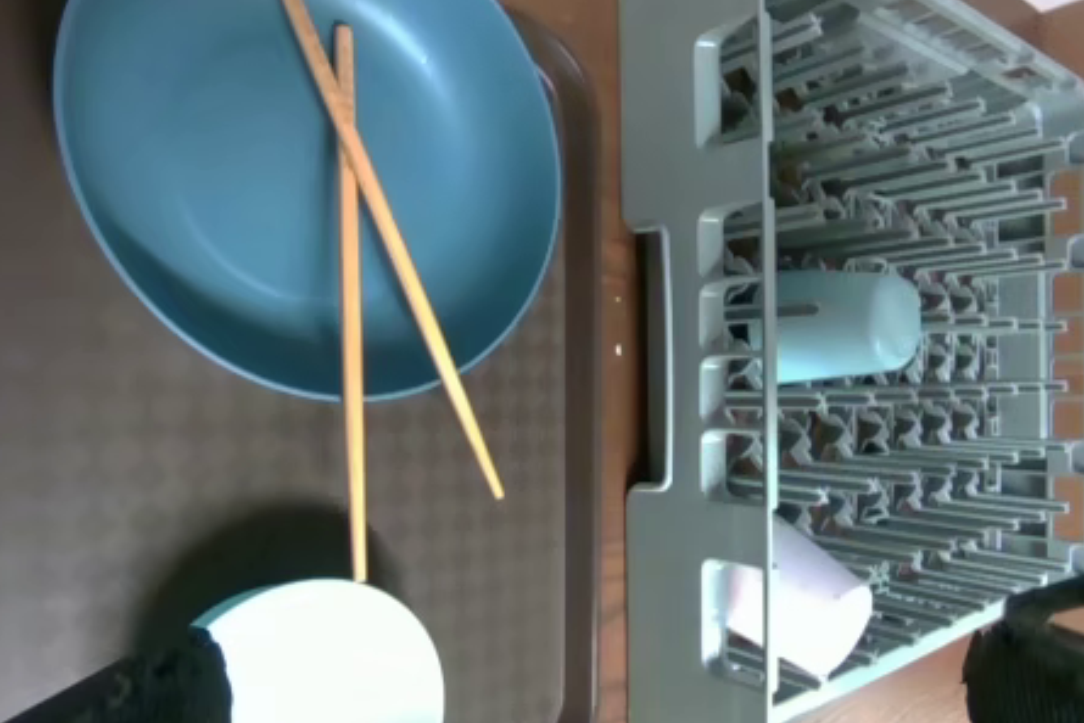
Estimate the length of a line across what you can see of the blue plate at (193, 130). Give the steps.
Physical size: about 19.7 cm
Opposite edges: (69, 172), (559, 172)
Size in the image = 559 - 69 = 490 px
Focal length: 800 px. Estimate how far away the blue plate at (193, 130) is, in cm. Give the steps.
Depth = focal length * physical size / size in the image = 800 * 19.7 / 490 = 32.2 cm
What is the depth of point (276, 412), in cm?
33.7
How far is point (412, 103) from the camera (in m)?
0.37
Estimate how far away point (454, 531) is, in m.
0.39
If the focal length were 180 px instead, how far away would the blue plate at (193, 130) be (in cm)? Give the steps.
Depth = focal length * physical size / size in the image = 180 * 19.7 / 490 = 7.2 cm
